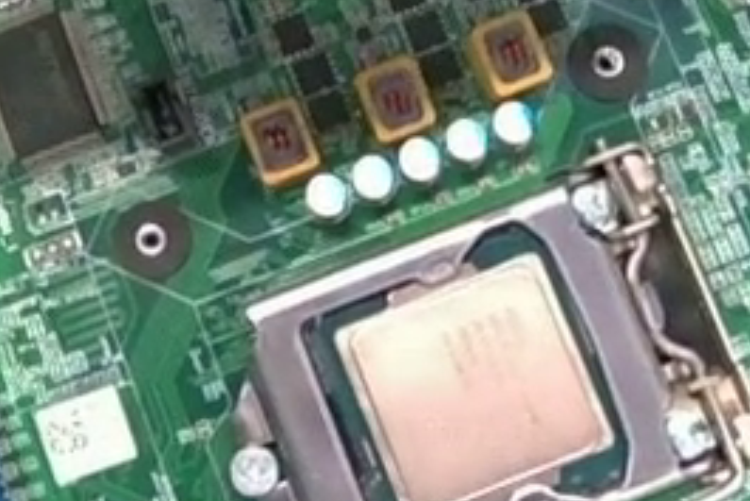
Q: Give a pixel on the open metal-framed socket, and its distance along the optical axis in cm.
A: (292, 392), 16.4cm
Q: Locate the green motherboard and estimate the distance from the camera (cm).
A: (230, 21), 17.6cm
